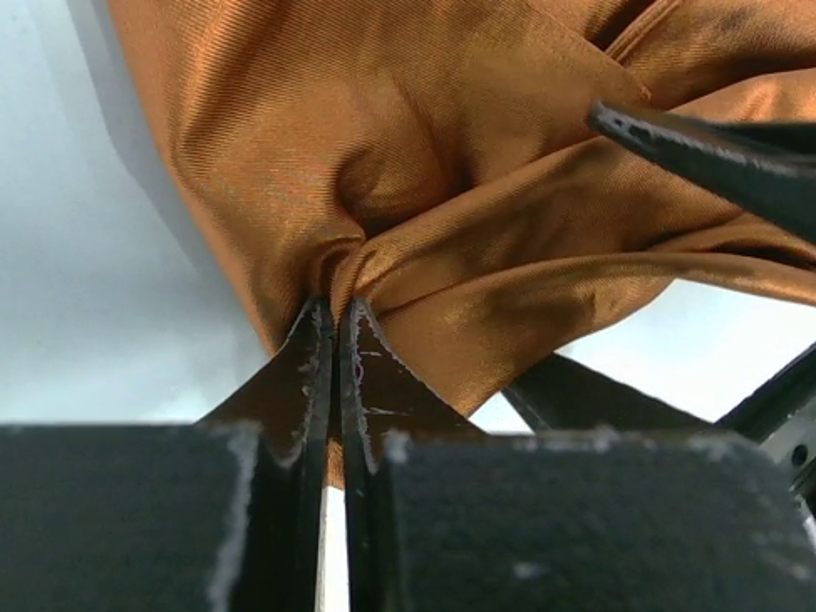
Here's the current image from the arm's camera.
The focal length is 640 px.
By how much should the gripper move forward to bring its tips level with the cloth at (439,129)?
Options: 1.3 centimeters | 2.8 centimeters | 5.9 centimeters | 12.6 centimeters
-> 2.8 centimeters
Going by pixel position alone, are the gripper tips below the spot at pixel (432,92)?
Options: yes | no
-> yes
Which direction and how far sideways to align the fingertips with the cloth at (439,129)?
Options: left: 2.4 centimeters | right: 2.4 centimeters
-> right: 2.4 centimeters
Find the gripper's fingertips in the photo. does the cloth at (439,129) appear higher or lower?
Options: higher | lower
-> higher
